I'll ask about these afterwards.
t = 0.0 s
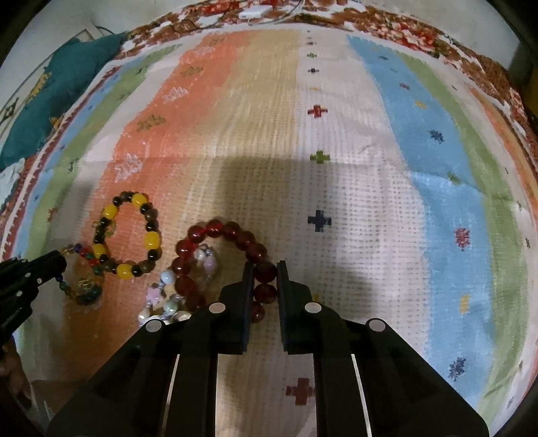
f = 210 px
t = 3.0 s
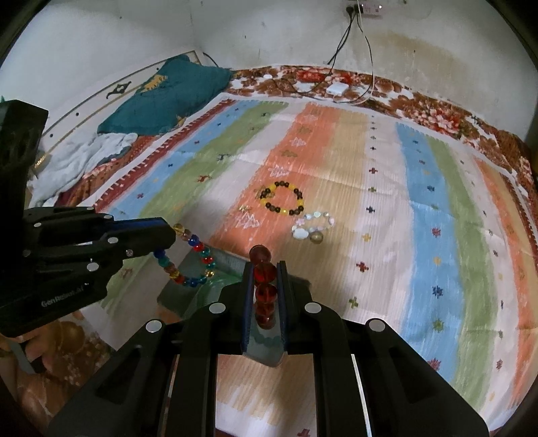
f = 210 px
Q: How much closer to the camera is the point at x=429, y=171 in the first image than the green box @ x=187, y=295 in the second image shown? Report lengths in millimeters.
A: 89
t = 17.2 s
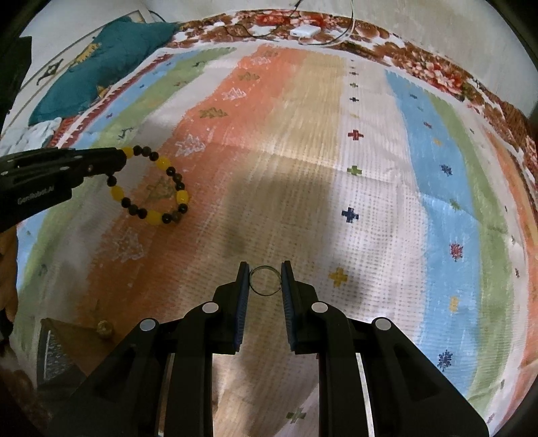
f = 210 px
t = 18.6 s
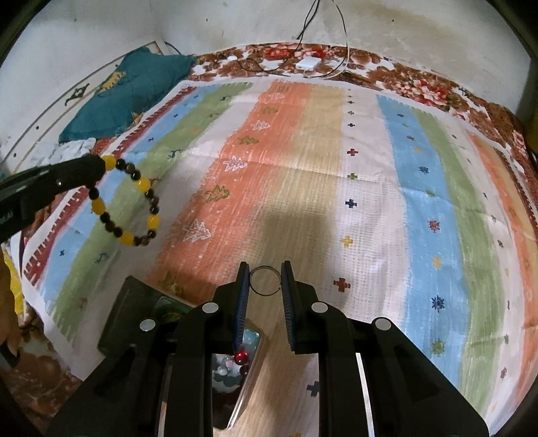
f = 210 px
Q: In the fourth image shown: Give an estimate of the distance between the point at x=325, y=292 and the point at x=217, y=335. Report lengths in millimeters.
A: 163
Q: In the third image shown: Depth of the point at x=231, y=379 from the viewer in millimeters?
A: 118
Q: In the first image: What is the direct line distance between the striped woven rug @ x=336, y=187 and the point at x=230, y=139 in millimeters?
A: 103
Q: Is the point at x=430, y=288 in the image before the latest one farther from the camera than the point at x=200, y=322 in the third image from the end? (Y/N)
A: Y
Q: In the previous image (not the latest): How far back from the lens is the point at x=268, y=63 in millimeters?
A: 342
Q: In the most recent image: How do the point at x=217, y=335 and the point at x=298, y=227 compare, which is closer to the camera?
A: point at x=217, y=335
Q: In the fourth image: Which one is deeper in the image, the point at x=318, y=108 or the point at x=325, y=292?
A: point at x=318, y=108
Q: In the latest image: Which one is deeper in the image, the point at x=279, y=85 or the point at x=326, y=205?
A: point at x=279, y=85
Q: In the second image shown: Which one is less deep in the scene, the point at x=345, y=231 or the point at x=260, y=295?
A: point at x=260, y=295
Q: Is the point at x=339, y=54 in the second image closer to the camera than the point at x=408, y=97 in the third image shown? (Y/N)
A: N
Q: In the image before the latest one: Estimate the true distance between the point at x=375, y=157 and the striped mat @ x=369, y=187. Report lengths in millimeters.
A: 50
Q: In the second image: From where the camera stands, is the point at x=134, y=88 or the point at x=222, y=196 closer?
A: point at x=222, y=196
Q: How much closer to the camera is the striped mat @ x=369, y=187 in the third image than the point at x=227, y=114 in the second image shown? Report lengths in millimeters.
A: 460
